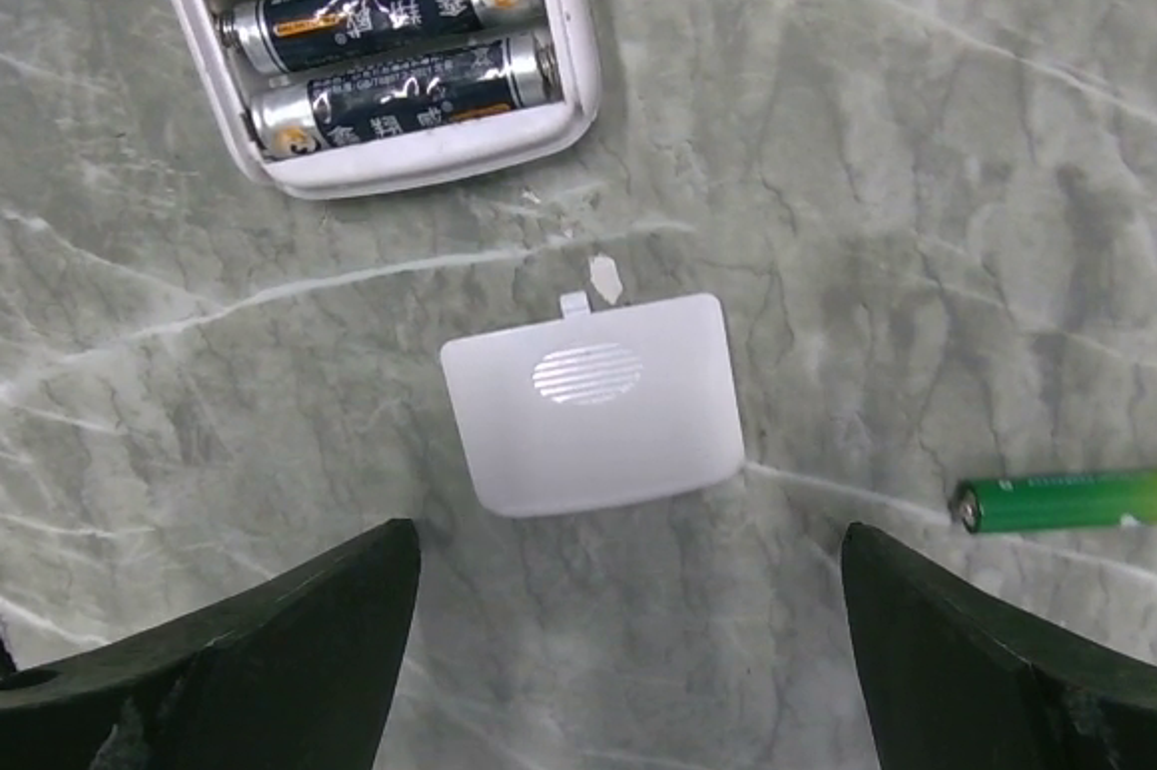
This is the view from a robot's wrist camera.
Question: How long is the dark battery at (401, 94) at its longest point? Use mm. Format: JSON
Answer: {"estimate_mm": 44}

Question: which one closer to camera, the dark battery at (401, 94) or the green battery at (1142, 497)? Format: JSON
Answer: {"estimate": "dark battery"}

